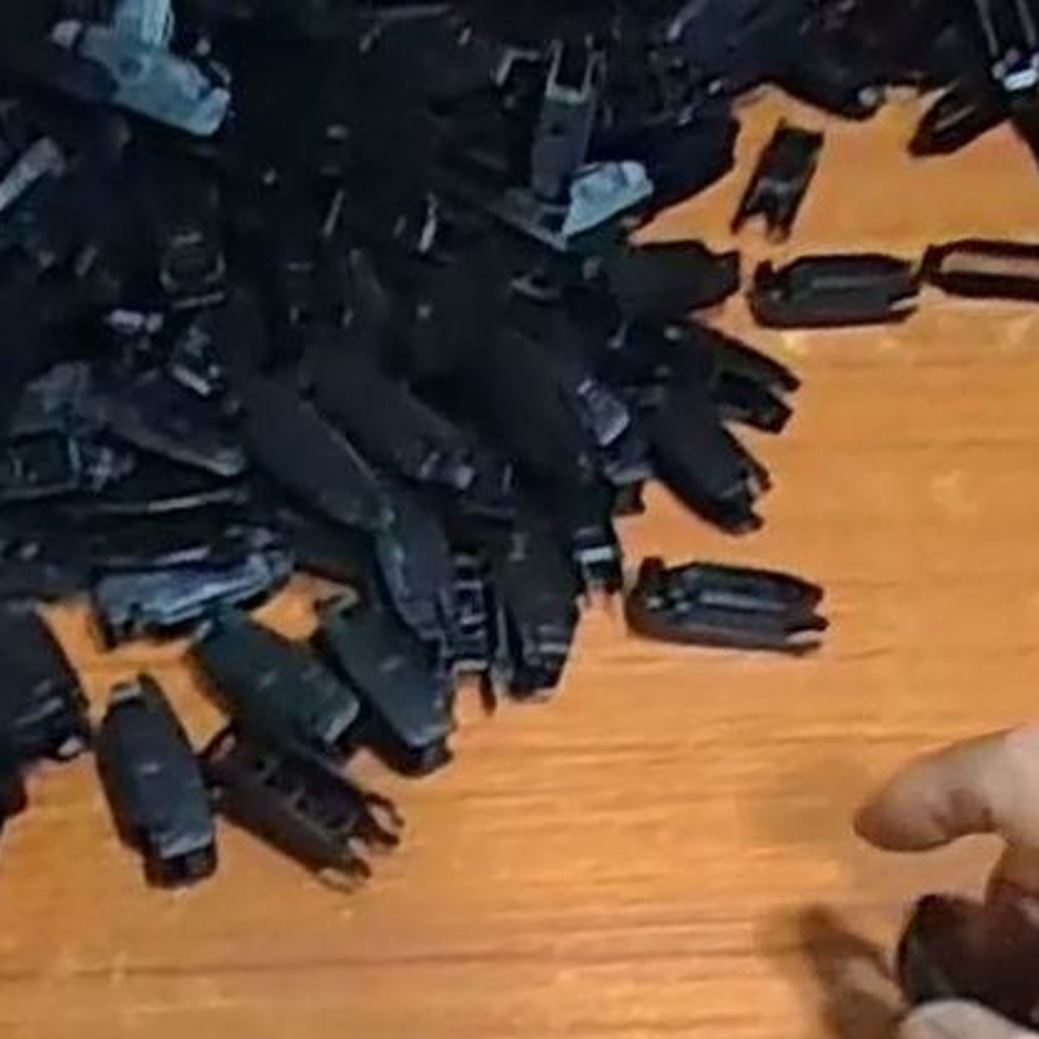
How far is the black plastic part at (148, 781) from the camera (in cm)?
41.3
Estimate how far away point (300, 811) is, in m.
0.406
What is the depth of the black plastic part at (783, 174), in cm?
57.2
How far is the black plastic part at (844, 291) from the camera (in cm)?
53.8
